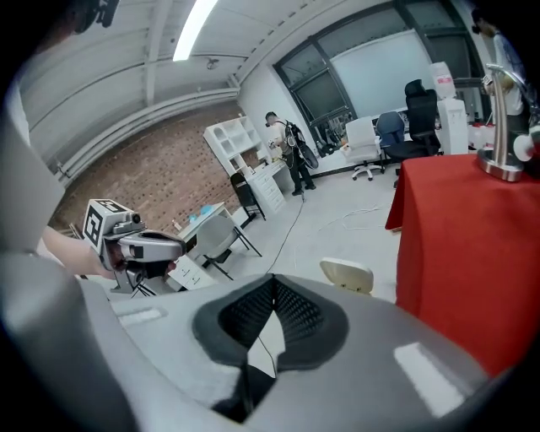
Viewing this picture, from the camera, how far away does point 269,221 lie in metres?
2.178

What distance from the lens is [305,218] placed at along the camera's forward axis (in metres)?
1.709

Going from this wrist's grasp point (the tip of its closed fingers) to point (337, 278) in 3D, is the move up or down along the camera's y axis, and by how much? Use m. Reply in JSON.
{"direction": "down", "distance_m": 0.198}

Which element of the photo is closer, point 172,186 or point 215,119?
point 172,186

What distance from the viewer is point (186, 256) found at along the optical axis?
4.491ft

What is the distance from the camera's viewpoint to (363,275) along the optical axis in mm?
306

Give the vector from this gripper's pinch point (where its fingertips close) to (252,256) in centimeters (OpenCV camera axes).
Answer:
(-25.4, 54.6, 150.5)

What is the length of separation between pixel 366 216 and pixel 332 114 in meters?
2.007

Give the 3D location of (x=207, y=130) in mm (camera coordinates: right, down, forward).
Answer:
(-1099, -1383, 1819)

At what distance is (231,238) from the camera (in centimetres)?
134.8

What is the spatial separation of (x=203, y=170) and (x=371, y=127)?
110.77 inches

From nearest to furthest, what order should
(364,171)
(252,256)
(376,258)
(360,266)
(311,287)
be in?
(311,287), (360,266), (376,258), (252,256), (364,171)

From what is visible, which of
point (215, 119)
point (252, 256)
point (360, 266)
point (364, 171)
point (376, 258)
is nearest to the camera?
point (360, 266)

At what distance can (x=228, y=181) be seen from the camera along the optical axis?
2356 mm

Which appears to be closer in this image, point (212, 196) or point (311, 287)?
point (311, 287)

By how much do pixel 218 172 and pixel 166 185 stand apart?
92.4cm

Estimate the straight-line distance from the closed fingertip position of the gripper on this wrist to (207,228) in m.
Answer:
1.107

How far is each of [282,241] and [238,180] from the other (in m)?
1.308

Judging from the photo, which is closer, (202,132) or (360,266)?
(360,266)

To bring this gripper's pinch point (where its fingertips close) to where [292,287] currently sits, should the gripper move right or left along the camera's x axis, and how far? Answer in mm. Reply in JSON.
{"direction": "right", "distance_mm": 22}

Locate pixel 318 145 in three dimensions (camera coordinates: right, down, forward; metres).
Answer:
(0.959, -1.379, 2.404)

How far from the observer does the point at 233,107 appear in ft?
7.769

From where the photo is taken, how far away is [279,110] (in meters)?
2.126

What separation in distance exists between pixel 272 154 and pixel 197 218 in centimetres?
202.8

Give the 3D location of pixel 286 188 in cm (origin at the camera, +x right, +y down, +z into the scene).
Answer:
(32.6, -53.9, 294.3)

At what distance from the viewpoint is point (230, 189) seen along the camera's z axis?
2393 millimetres

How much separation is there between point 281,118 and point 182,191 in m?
2.282
